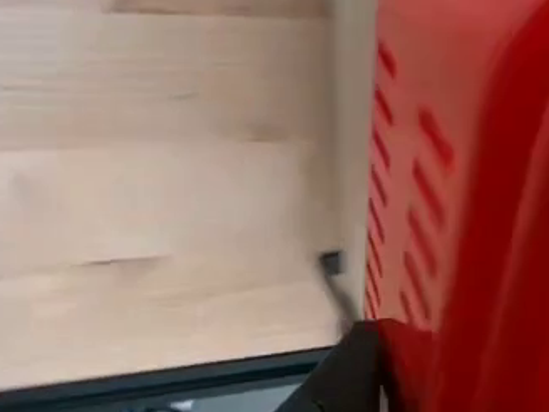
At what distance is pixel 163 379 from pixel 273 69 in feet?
0.48

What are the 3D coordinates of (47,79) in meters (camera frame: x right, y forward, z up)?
(-0.077, 0.202, 0.043)

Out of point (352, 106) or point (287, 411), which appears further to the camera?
point (352, 106)

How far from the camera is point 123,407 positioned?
0.832ft

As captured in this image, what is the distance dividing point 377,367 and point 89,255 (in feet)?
0.55

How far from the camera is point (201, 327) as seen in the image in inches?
9.69

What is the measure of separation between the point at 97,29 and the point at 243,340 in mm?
141

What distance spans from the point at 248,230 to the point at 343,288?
54 mm

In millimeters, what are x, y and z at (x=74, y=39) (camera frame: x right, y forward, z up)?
(-67, 199, 56)

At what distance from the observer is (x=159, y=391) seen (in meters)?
0.25

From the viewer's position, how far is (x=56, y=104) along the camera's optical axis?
0.20 metres

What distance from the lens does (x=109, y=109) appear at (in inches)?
8.20

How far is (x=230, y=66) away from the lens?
20.9cm

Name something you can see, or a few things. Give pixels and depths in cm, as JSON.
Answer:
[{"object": "pale shelf", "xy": [352, 79], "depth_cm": 21.0}]

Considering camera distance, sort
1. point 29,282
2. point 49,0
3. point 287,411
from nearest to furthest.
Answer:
point 287,411, point 49,0, point 29,282

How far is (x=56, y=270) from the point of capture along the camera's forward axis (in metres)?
0.23

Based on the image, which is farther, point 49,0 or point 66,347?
point 66,347

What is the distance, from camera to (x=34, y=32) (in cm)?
19.6
